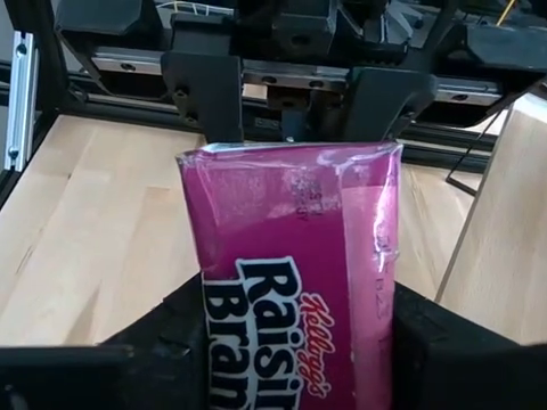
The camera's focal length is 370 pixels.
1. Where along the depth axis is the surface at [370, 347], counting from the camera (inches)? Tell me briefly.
I'd estimate 2.8 inches.
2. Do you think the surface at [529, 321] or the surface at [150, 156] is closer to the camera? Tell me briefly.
The surface at [529, 321] is nearer.
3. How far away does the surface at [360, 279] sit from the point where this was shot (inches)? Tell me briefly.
Roughly 2.8 inches.
